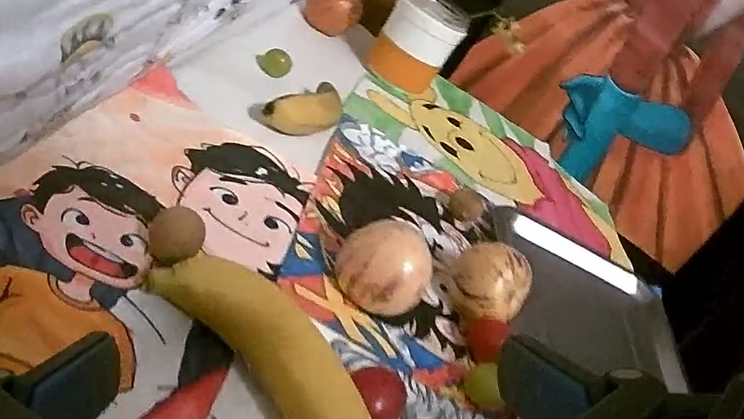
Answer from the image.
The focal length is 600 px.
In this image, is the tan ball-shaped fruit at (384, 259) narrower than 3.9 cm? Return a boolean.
false
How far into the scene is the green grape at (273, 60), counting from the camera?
50.2 cm
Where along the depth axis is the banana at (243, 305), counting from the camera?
24.1 cm
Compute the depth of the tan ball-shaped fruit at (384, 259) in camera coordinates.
30.9 cm
